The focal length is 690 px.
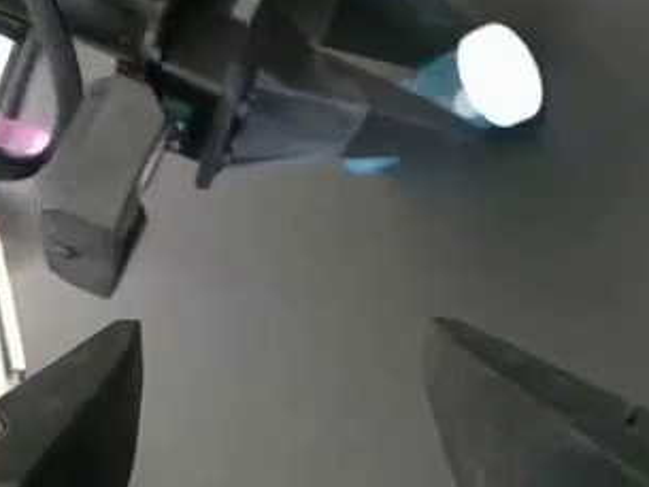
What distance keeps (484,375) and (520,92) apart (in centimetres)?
13.0

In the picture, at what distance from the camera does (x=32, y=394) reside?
73mm

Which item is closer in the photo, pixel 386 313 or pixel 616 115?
pixel 616 115

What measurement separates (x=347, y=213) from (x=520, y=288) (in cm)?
7.5

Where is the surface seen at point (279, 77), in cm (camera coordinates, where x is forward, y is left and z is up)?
(17.7, 1.2, 4.3)

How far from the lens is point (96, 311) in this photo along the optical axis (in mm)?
395

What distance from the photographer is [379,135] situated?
200 millimetres

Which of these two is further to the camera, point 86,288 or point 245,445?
point 245,445

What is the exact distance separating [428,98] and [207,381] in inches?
6.14

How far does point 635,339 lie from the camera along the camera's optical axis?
0.168m

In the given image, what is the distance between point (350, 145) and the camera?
203 millimetres

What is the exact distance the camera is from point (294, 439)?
24.4 centimetres

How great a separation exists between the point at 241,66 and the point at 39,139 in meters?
0.412

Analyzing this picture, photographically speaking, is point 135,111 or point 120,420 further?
point 135,111

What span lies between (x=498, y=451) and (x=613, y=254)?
10.3 cm

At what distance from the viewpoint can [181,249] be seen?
0.334 metres

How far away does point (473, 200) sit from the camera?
0.211 meters

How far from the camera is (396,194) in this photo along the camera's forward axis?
0.234 metres

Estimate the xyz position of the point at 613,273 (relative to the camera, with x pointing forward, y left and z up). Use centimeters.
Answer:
(17.5, -6.7, -0.7)

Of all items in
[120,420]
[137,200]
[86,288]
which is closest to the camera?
[120,420]

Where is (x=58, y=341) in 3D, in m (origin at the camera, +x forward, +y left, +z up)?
(0.430, 0.174, -0.064)

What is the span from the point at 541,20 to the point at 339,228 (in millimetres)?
93

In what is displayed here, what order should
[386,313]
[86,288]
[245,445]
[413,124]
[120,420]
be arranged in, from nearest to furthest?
[120,420]
[86,288]
[413,124]
[386,313]
[245,445]
